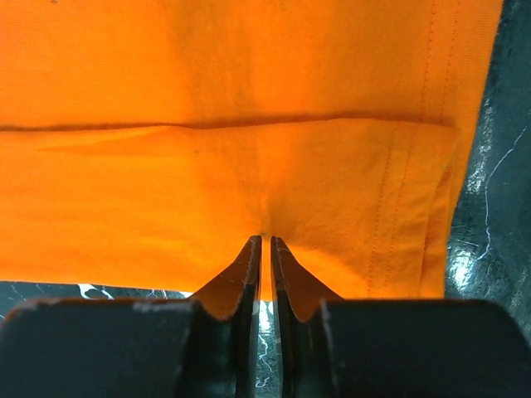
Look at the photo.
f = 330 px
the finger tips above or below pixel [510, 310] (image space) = above
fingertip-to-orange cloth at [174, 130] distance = 6.6 cm
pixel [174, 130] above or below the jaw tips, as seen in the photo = above
